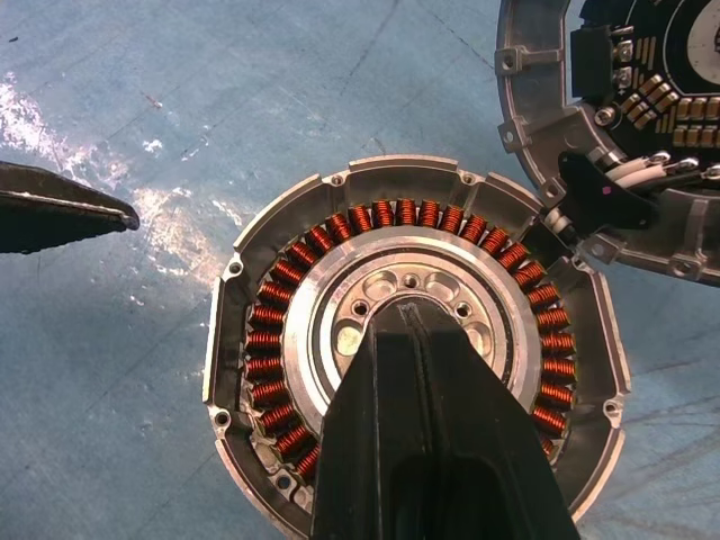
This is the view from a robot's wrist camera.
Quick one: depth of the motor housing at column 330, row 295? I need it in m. The motor housing at column 330, row 295 lies at roughly 0.109 metres from the camera.
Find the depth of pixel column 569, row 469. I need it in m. The distance from the camera to pixel column 569, row 469 is 0.095 metres.
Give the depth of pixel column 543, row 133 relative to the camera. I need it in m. From the look of it, pixel column 543, row 133 is 0.107 metres from the camera.
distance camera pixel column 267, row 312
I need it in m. Pixel column 267, row 312 appears at a camera distance of 0.108 metres.
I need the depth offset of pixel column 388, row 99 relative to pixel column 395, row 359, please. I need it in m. Taking pixel column 395, row 359 as the reference, pixel column 388, row 99 is farther away by 0.096 metres.
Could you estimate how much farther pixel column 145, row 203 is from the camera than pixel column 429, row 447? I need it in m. Compared with pixel column 429, row 447, pixel column 145, row 203 is farther from the lens by 0.093 metres.
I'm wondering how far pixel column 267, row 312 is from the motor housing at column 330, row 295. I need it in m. A straight line from the motor housing at column 330, row 295 to pixel column 267, row 312 would be 0.016 metres long.
